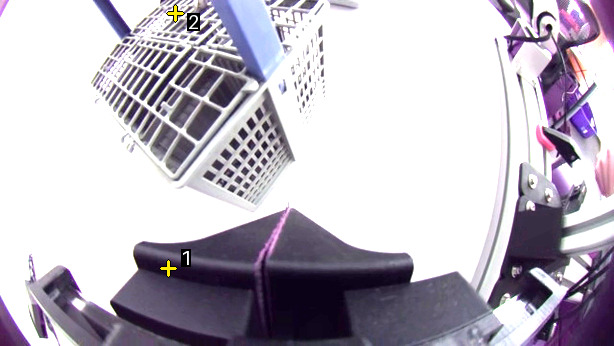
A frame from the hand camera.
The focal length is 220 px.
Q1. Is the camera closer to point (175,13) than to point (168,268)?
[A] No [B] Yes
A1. [A]

